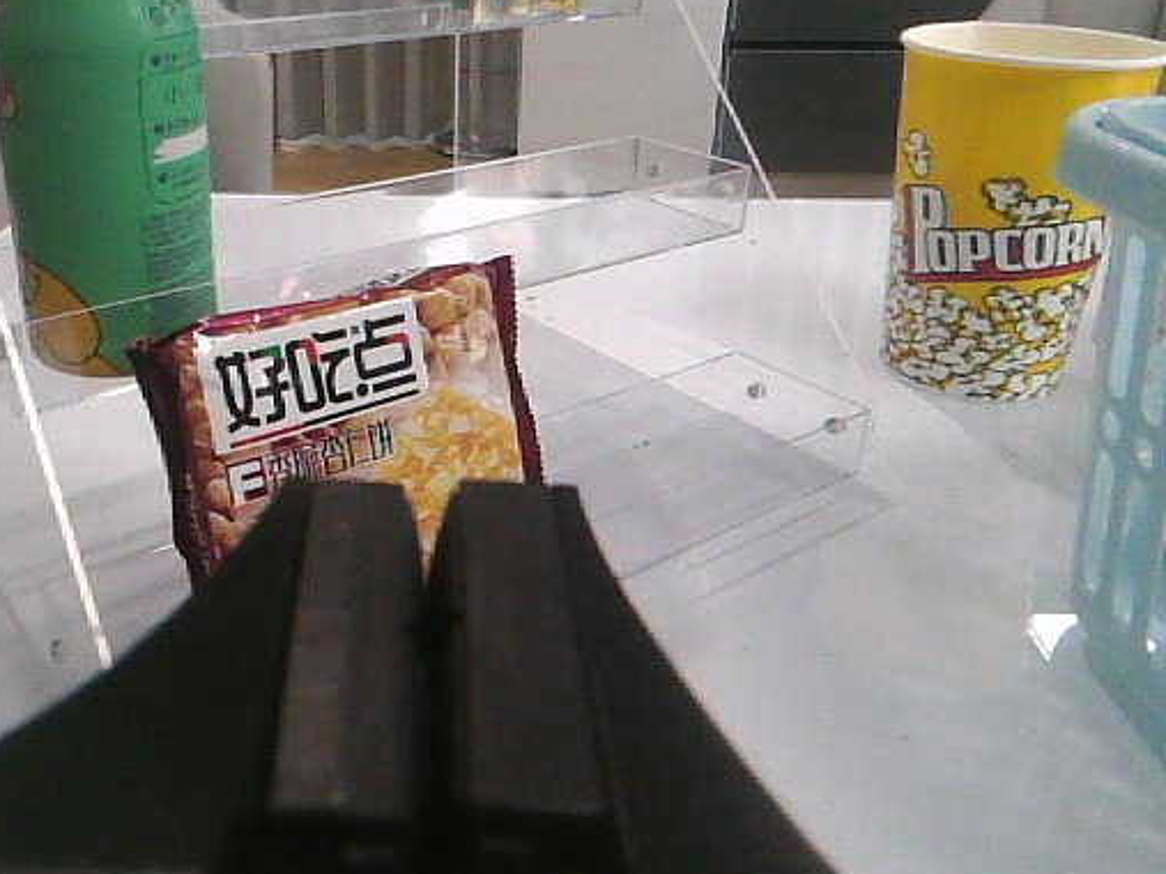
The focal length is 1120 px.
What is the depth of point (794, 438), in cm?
54.8
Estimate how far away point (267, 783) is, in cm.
7.1
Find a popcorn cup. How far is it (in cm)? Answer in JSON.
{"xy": [994, 242], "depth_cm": 54.6}
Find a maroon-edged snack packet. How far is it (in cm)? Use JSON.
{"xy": [387, 380], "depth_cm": 37.7}
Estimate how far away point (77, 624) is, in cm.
41.8
